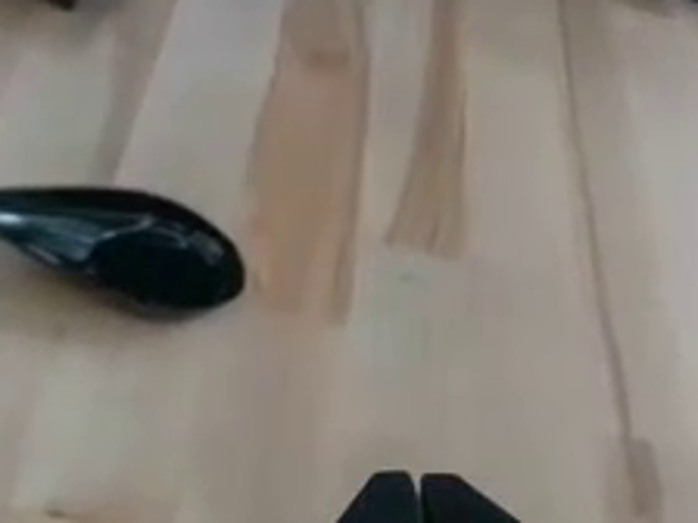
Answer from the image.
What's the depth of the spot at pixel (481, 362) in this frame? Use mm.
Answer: 347 mm
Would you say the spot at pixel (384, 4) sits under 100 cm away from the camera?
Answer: yes
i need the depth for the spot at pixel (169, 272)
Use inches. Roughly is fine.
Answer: 12 in
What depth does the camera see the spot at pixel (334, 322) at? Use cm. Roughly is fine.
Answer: 34 cm
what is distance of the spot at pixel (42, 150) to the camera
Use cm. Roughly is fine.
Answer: 35 cm
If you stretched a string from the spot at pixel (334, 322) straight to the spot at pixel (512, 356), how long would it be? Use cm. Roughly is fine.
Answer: 6 cm
